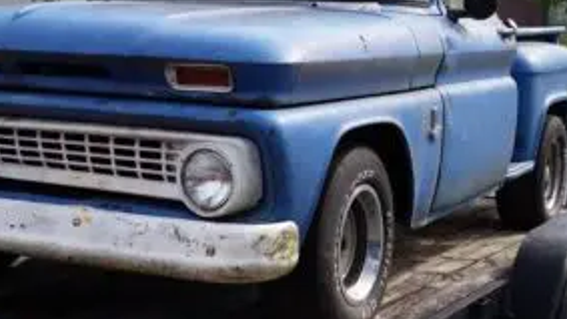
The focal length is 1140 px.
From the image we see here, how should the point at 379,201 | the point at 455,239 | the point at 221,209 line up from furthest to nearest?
1. the point at 455,239
2. the point at 379,201
3. the point at 221,209

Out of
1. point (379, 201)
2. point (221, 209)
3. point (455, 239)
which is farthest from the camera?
point (455, 239)

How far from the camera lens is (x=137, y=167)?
348 cm

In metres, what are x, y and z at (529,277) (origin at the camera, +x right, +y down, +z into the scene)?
(0.98, 0.47, 4.59)

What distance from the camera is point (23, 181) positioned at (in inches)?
145

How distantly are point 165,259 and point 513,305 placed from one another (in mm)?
1792

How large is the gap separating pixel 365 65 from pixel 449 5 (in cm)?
123

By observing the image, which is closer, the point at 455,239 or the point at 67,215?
the point at 67,215

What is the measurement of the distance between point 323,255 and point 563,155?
3.45 m

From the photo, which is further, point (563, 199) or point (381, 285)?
point (563, 199)

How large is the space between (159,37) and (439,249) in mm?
2483

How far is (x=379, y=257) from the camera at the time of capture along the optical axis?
4072 mm

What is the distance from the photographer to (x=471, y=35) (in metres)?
4.98

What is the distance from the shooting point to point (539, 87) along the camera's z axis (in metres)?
5.90

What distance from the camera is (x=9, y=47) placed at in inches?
140

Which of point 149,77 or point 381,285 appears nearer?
point 149,77

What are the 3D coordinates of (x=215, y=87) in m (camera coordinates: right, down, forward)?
(-0.20, -0.21, 3.36)

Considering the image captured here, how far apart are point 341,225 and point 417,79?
0.89 metres

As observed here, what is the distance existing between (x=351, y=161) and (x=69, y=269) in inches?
59.1

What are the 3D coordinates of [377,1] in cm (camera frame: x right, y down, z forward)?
(38, -64, 463)

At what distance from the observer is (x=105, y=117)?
344 cm

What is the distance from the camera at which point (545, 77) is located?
598 cm

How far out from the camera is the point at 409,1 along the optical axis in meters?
4.68
